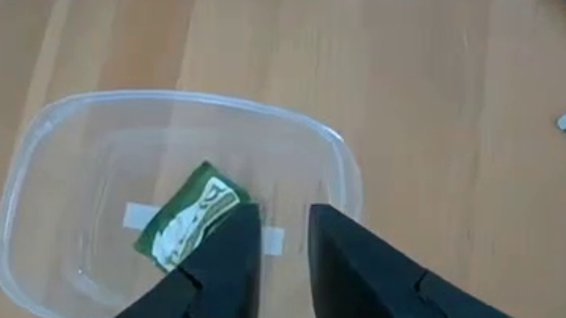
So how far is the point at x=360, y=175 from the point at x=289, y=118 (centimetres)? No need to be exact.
4 cm.
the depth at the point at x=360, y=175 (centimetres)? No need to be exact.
22 cm.
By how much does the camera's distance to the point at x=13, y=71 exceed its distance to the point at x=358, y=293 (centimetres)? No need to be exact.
21 cm.
